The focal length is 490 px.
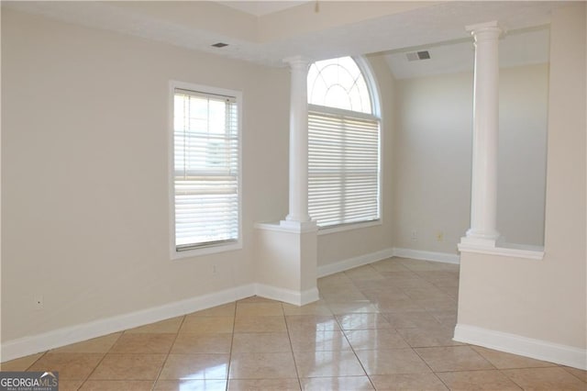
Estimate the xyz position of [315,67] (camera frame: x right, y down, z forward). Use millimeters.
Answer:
(263, -1562, 6023)

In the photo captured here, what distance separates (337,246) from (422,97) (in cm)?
250

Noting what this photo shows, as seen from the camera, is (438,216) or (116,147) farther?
(438,216)

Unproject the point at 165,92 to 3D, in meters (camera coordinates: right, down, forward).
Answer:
(-1.14, -0.92, 4.39)

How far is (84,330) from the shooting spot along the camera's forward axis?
3883 millimetres

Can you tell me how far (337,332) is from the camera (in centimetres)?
412

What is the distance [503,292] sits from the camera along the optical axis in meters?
3.67

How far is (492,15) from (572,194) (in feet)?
4.52

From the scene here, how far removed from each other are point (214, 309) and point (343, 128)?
2980 mm

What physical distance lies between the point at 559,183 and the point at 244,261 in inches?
120

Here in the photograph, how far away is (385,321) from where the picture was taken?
4.40 meters

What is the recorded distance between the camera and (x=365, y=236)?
6.85 metres

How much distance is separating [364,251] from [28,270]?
14.4 feet

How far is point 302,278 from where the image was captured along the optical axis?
4926 mm

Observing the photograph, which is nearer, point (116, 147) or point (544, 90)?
point (116, 147)

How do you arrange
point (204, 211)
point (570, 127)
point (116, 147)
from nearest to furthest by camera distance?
point (570, 127), point (116, 147), point (204, 211)

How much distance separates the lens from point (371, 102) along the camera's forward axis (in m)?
7.00

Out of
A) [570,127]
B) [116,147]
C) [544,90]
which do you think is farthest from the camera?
[544,90]

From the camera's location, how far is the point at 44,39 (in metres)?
3.58

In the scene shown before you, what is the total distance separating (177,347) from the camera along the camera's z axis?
377 centimetres

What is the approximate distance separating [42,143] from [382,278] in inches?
159

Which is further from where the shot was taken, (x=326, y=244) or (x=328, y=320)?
(x=326, y=244)

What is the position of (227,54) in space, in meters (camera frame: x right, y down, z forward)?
(-0.64, -1.36, 4.76)
